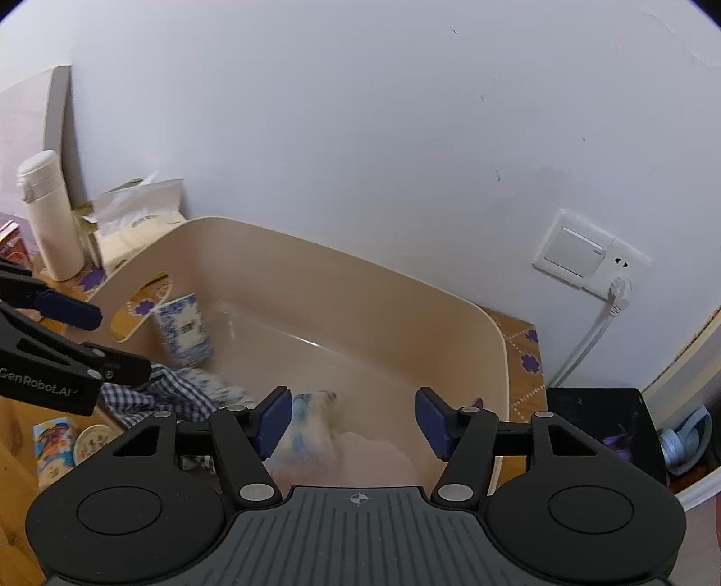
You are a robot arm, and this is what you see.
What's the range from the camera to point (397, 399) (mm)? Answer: 320 millimetres
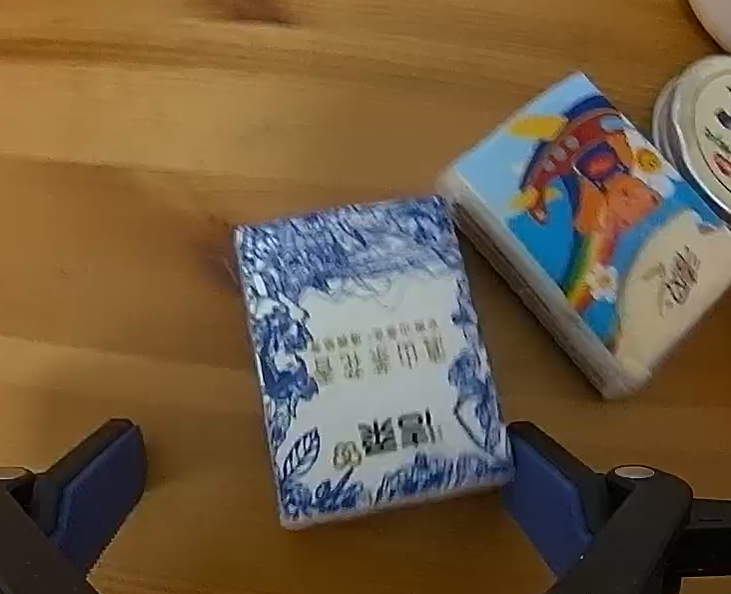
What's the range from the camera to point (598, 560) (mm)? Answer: 80 millimetres
